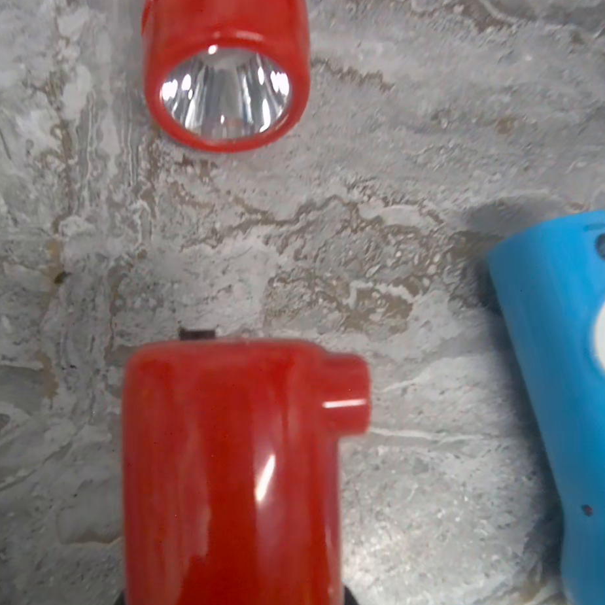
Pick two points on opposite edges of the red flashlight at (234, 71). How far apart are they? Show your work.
Actual span ~ 4.2 cm
Edges: (144, 71), (309, 71)
Span in pixels = 309 - 144 = 165 px
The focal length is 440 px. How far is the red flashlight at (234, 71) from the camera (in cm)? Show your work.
Depth = focal length * actual span / span in pixels = 440 * 4.2 / 165 = 11.2 cm
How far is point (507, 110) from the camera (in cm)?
15.8
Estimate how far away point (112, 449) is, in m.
0.13
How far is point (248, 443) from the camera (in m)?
0.07
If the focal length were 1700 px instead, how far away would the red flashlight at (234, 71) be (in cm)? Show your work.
Depth = focal length * actual span / span in pixels = 1700 * 4.2 / 165 = 43.3 cm
